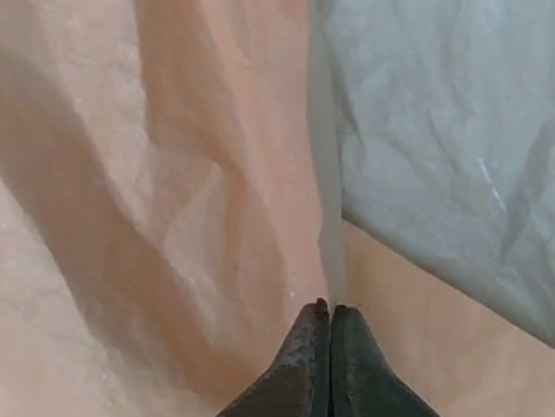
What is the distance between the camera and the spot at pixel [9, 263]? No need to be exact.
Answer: 0.15 m
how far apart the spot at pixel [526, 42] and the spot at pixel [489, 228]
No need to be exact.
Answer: 0.04 m
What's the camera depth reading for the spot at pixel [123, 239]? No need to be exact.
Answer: 0.16 m
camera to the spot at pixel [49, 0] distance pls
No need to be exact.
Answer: 0.16 m
